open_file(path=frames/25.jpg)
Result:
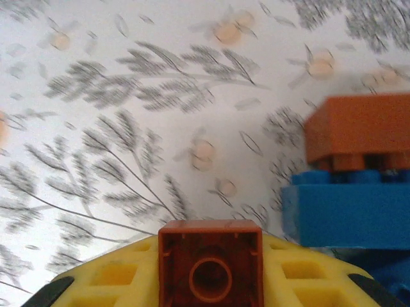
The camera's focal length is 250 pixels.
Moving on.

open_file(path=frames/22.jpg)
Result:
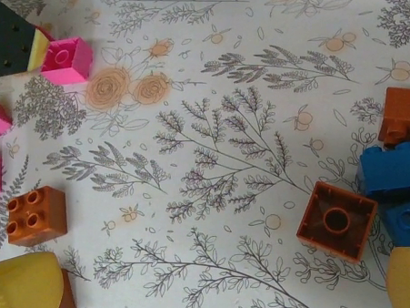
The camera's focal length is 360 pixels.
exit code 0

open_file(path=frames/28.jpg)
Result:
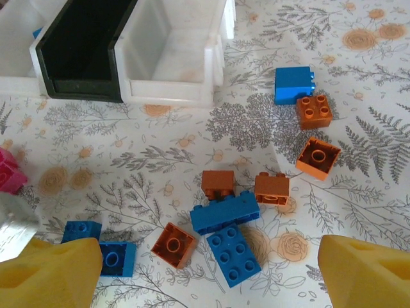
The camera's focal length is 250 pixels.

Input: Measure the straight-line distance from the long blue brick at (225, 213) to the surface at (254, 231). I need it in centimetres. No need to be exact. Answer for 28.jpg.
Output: 4 centimeters
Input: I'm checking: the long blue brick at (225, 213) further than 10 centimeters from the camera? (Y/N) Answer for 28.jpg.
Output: Y
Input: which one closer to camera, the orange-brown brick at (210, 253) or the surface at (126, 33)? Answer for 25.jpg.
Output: the orange-brown brick at (210, 253)
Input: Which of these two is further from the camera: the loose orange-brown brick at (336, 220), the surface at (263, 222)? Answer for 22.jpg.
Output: the surface at (263, 222)
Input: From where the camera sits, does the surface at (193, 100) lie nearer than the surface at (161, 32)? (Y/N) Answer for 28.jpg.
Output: Y
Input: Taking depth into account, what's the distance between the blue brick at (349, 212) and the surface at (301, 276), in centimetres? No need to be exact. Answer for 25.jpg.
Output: 3 centimeters
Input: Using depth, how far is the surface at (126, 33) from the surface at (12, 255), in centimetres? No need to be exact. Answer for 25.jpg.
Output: 12 centimeters
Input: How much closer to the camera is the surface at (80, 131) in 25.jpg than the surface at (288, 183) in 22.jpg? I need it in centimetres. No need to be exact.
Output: 9 centimeters
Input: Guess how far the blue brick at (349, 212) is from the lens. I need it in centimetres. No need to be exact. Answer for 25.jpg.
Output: 8 centimeters
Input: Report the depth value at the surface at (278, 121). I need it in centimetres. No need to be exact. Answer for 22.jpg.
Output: 23 centimeters
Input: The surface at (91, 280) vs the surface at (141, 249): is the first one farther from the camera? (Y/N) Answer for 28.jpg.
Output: N
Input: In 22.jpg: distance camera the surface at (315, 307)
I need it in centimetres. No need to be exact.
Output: 19 centimeters
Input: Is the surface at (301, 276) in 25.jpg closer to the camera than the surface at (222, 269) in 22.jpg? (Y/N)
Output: Y
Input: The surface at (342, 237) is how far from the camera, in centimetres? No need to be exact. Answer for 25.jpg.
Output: 8 centimeters
